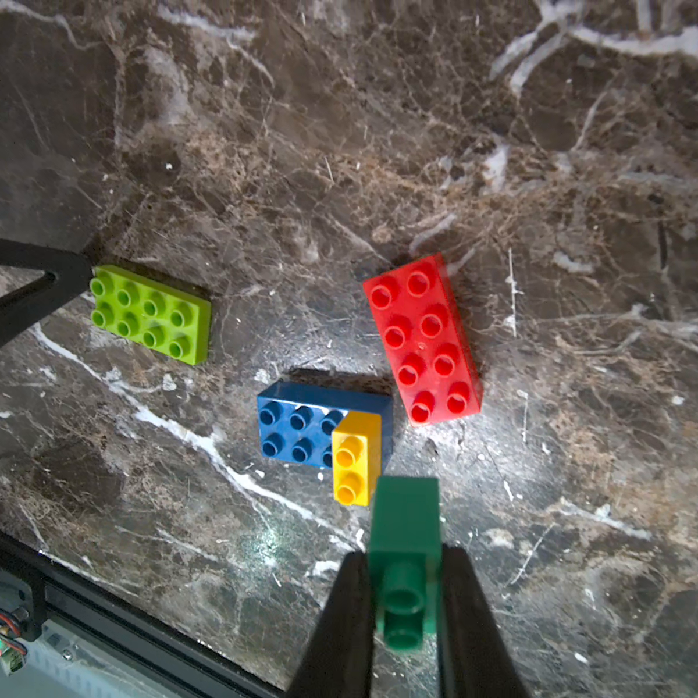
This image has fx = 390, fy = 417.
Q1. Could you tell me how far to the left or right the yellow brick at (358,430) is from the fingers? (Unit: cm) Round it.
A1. left 2

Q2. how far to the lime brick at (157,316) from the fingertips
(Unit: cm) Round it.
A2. 18

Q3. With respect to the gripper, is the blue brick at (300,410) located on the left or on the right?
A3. left

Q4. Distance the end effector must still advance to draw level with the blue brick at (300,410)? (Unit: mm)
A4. 90

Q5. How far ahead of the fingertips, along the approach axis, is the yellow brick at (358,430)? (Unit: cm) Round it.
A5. 7

